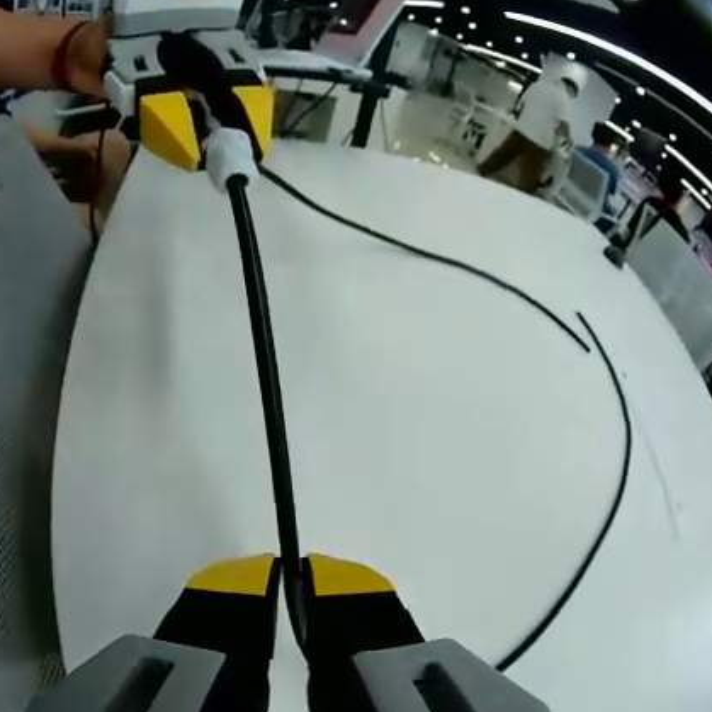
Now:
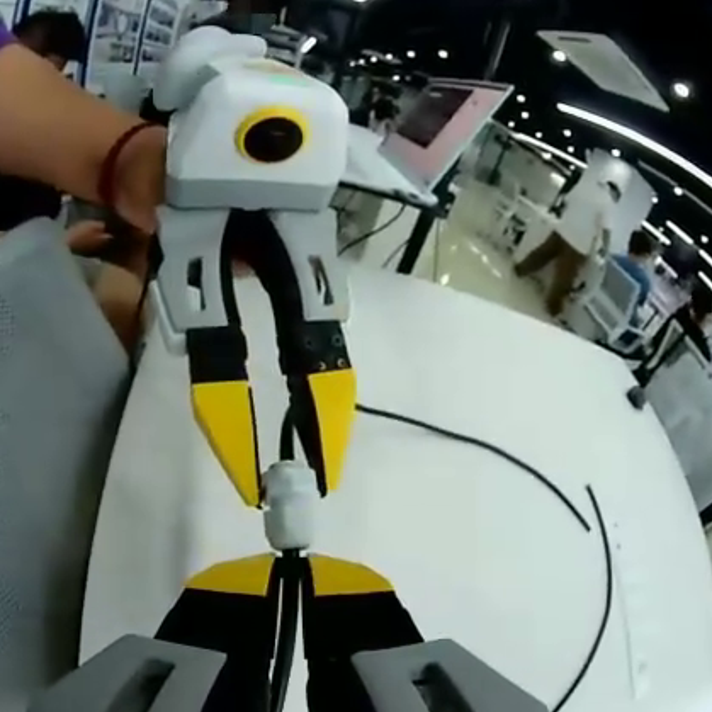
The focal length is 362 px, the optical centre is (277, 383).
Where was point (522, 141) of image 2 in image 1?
[473, 52]
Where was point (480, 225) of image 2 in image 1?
[438, 132]
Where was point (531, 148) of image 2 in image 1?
[483, 58]
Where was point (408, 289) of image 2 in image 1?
[360, 157]
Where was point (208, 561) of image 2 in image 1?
[184, 372]
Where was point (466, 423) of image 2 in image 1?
[436, 249]
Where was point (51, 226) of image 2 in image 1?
[12, 122]
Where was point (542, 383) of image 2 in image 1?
[512, 229]
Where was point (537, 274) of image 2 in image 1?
[502, 173]
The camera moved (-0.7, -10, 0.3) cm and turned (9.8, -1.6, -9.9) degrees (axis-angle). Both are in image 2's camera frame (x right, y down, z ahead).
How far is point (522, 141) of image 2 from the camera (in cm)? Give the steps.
Same point in image 1: (473, 52)
Lens distortion: too large to triangulate
Depth ~ 373.5 cm
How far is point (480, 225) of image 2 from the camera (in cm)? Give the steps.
Same point in image 1: (438, 132)
Lens distortion: too large to triangulate
Depth ~ 390.1 cm
